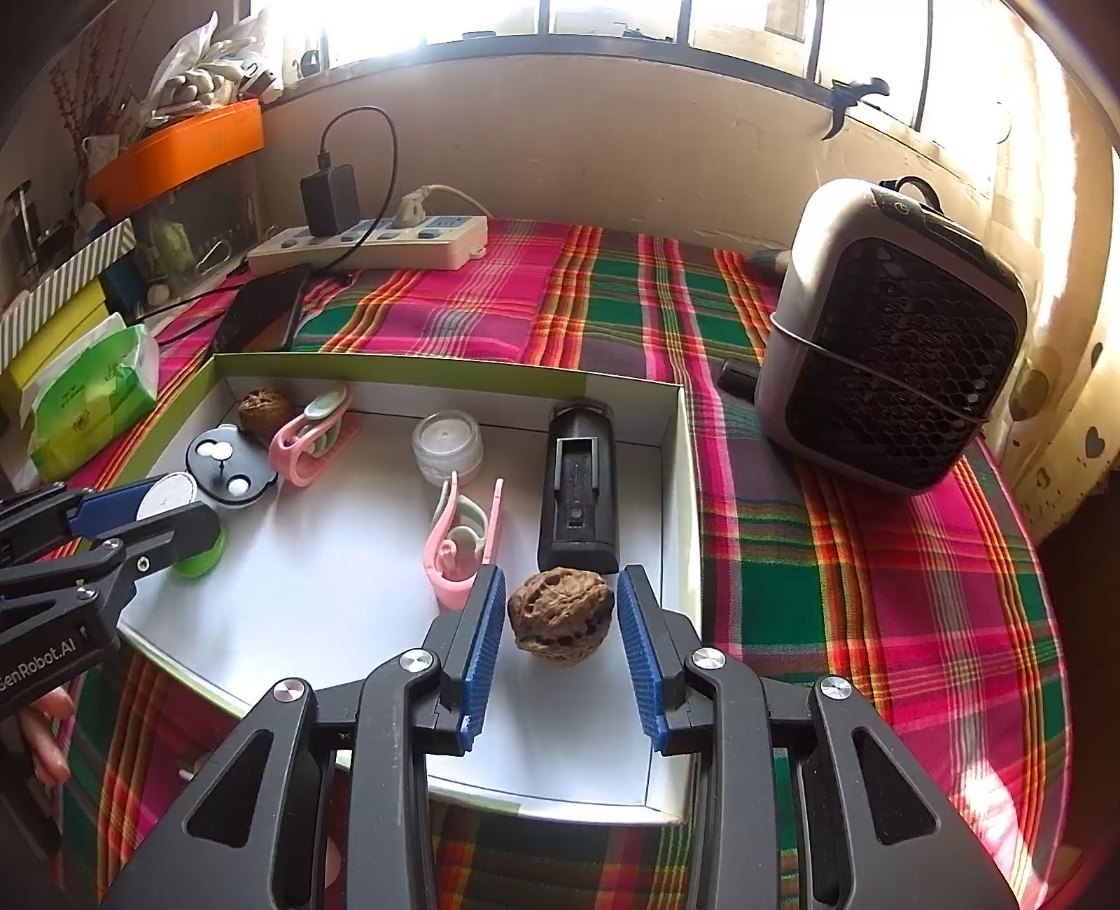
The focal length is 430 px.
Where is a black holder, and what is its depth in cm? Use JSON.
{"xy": [579, 491], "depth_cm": 14.4}
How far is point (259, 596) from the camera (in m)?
0.13
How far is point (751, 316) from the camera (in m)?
0.28
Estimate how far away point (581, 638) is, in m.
0.11
